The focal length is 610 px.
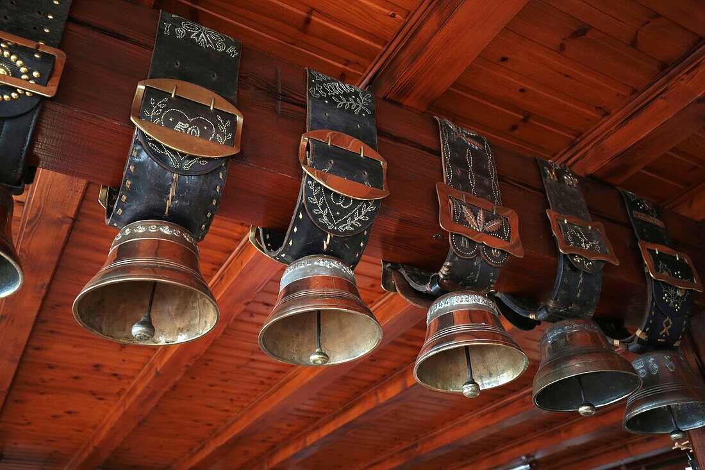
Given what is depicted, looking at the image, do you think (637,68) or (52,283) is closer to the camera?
(637,68)

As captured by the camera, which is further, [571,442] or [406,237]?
[571,442]

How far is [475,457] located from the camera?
5.13 metres

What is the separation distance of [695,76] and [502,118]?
64 centimetres

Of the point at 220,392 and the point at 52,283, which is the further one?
the point at 220,392

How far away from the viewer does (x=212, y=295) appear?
1.36 m

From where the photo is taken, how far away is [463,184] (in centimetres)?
188

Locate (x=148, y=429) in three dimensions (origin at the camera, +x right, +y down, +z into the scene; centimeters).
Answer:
(-153, 146, 459)

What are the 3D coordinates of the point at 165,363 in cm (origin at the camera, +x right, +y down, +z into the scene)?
(-100, 69, 328)

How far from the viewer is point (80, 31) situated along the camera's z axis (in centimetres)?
144

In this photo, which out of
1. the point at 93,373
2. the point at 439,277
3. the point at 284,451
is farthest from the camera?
the point at 284,451

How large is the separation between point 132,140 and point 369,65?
0.95 m

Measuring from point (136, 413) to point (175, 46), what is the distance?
3.01m

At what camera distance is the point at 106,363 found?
12.0ft

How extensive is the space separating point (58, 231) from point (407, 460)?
3.52 metres

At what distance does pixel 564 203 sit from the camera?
2.12 metres

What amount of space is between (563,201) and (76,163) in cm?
155

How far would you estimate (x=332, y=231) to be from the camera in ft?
5.03

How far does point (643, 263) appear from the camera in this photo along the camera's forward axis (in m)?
2.20

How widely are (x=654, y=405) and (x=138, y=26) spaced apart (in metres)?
1.95

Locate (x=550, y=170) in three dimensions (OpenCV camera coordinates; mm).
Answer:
(712, -232, 2195)

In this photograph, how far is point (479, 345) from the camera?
1.83 m

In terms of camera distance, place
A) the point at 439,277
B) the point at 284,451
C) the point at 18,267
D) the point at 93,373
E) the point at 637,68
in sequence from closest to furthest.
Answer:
1. the point at 18,267
2. the point at 439,277
3. the point at 637,68
4. the point at 93,373
5. the point at 284,451
